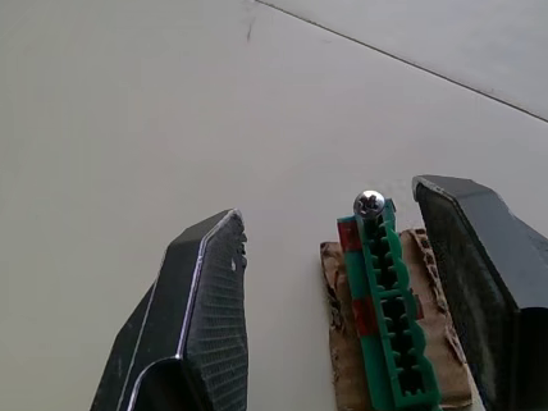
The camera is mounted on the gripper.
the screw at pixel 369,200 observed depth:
109 millimetres.
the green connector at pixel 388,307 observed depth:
104 millimetres.
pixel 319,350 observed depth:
116 millimetres.
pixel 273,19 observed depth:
172 millimetres.
